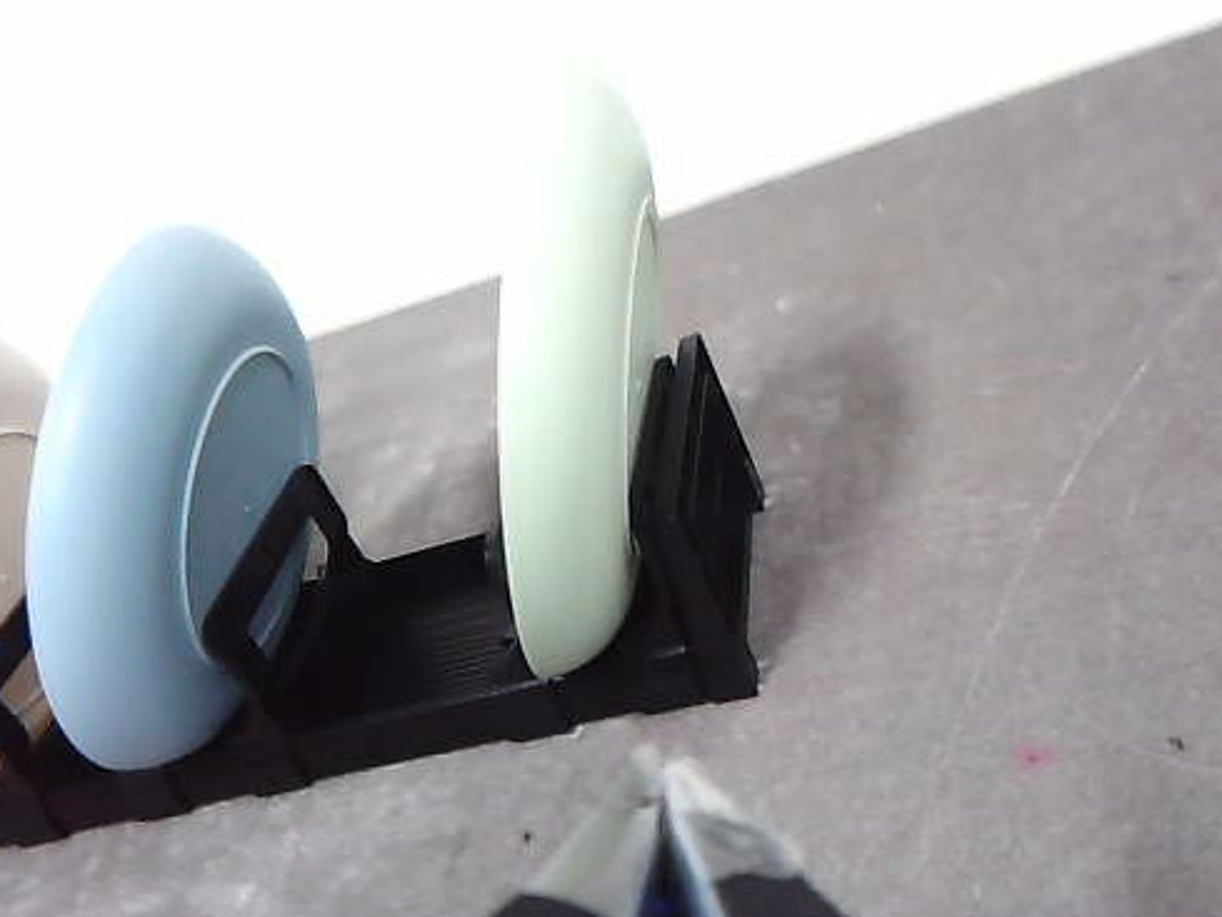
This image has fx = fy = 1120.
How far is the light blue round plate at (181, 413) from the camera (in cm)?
38.5
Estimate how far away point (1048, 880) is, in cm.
28.6
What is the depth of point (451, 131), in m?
0.760
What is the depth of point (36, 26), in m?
0.742
